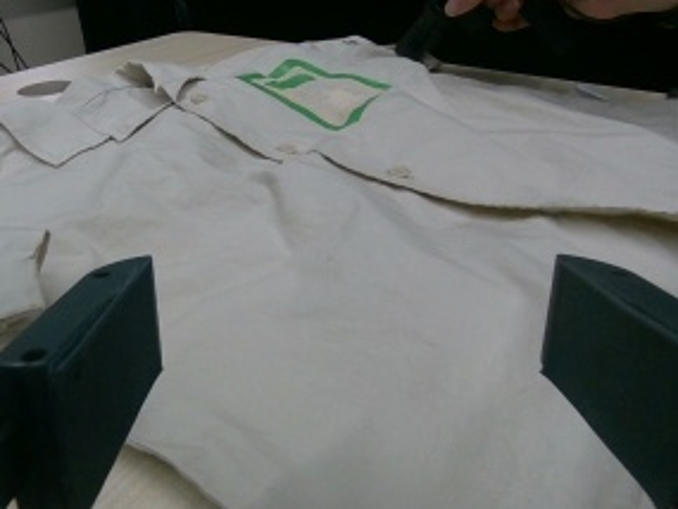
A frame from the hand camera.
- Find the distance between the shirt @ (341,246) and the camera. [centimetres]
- 23.7 centimetres
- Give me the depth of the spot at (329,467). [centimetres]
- 14.5 centimetres
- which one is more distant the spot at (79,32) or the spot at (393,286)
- the spot at (79,32)
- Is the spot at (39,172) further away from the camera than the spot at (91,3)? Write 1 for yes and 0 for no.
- 0
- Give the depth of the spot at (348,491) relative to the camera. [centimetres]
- 14.0 centimetres
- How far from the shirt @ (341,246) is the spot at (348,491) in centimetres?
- 11.8 centimetres
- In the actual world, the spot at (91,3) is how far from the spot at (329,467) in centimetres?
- 153.7 centimetres
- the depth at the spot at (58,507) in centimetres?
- 6.7 centimetres
